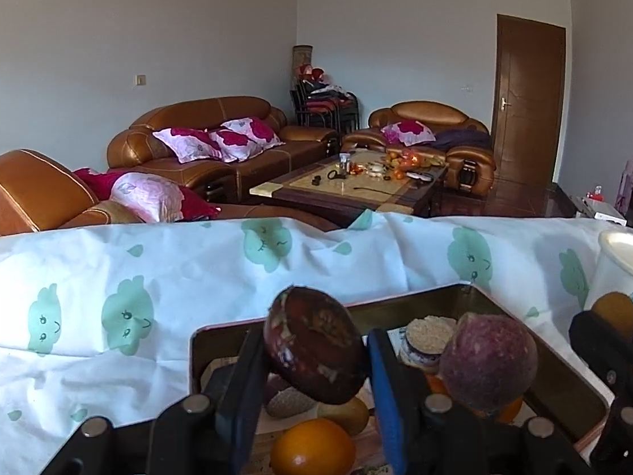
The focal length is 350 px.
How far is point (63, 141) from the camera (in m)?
1.836
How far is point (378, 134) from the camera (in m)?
3.403
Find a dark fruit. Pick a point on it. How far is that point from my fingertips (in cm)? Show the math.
Where the fingertips would meet: at (316, 341), depth ~ 13.1 cm
Dark fruit: at (313, 342), depth ~ 10.3 cm
Ahead = object depth - fingertip depth = 10.3 - 13.1 = -2.8 cm
Right of the fingertips ~ -0.1 cm
Down from the fingertips ~ -0.7 cm
Straight-line distance = sqrt(ahead**2 + right**2 + down**2) = sqrt((-2.8)**2 + (-0.1)**2 + (-0.7)**2) = 2.9 cm
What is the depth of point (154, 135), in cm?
219.7
